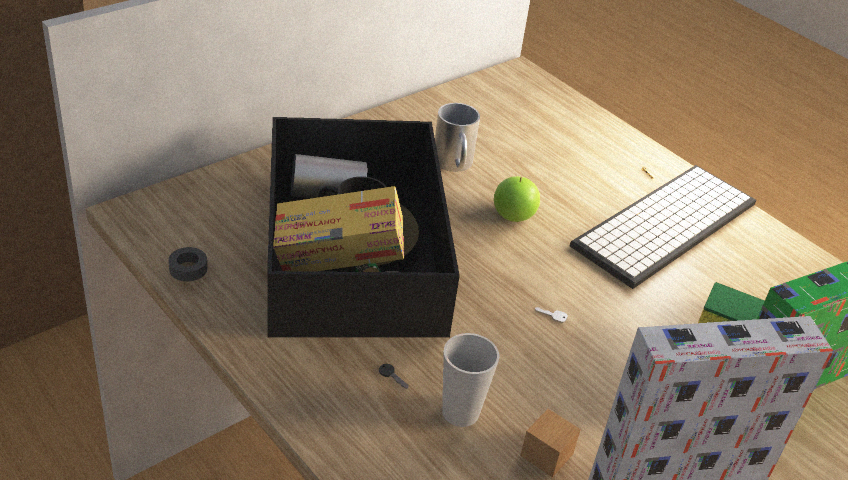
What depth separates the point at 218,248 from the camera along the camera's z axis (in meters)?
1.564

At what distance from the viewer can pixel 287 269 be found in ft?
4.730

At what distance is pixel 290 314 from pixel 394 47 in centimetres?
67.8

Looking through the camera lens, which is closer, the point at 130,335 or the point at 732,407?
the point at 732,407

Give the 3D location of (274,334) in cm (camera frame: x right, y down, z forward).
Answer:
(-21.0, 13.3, 142.7)

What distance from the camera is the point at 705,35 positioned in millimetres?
3867

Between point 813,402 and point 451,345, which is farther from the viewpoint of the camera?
point 813,402

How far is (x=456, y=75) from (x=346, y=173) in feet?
1.754

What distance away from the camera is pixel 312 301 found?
139.3 cm

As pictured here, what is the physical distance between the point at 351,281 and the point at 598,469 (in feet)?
1.344

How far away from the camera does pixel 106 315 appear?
178.9cm

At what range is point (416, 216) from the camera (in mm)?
1668

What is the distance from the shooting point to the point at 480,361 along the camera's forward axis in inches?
52.30

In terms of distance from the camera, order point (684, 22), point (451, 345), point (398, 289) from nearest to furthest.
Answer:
point (451, 345)
point (398, 289)
point (684, 22)

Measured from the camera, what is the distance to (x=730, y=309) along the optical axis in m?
1.510

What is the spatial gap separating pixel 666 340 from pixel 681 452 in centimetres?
16.4

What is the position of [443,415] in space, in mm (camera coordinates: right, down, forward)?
(26, 233, 1349)
